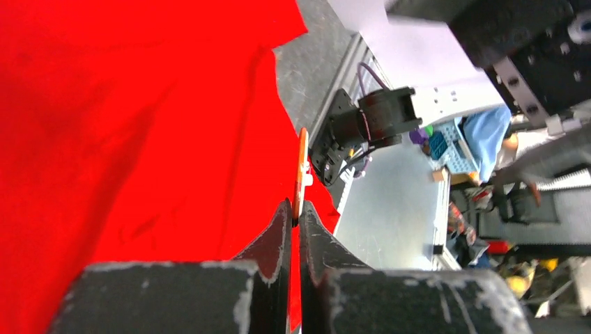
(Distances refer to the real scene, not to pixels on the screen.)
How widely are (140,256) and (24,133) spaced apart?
13.7 centimetres

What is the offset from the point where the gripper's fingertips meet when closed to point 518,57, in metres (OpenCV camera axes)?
(0.131, -0.084, 0.027)

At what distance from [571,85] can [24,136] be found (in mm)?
381

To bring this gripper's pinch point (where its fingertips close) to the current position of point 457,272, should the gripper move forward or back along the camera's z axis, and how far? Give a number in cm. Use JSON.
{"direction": "back", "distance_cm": 11.6}

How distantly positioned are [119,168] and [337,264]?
0.906 feet

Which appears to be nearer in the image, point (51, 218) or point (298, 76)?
point (51, 218)

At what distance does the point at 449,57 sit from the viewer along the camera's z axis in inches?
27.14

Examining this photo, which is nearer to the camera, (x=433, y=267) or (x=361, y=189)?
(x=361, y=189)

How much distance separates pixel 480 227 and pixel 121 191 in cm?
439.0

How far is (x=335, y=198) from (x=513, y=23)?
0.383 m

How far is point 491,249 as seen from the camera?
3565 mm

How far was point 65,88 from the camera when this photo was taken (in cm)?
26.4

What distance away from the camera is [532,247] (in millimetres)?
3442

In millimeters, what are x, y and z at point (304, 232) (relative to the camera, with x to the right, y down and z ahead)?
(1, 22, 100)

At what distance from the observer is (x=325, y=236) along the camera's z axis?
97mm

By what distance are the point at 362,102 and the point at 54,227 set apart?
0.402 m

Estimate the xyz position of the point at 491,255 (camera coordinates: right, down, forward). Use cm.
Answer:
(229.2, 104.3, 357.8)

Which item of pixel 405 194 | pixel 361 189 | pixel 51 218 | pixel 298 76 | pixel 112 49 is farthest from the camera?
pixel 405 194

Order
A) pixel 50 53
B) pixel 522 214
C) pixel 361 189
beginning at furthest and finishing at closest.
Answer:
pixel 522 214, pixel 361 189, pixel 50 53

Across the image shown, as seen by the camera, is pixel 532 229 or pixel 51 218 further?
pixel 532 229

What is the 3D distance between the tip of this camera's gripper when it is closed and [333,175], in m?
0.380

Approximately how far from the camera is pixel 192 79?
1.175ft

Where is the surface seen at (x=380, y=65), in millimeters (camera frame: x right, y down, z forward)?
(203, -261, 765)

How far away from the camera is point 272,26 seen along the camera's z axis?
0.487 meters

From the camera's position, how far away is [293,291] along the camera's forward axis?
0.228 ft

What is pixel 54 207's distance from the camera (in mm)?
243

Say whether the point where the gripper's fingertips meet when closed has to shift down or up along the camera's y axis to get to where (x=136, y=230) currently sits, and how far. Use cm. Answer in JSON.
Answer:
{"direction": "down", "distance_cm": 4.0}
